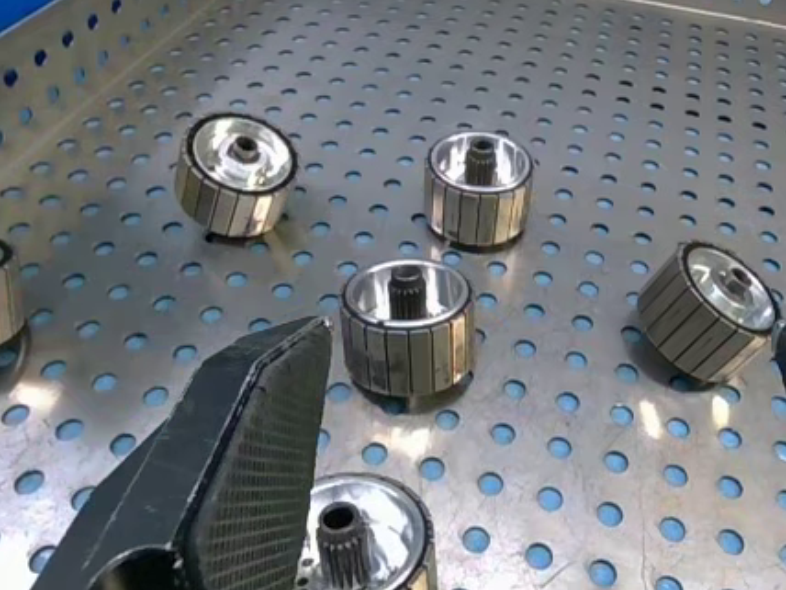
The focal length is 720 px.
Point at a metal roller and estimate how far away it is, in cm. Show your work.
Position in the image: (707, 309)
Edge pixels: (660, 268), (752, 355)
Apparent span = √((752 - 660)² + (355 - 268)²) = 127 px
Real span ≈ 3.5 cm
Depth = focal length × real span / apparent span = 720 × 3.5 / 127 = 19.8 cm
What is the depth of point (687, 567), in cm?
17.4
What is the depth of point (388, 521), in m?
0.151
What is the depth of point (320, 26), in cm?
34.5
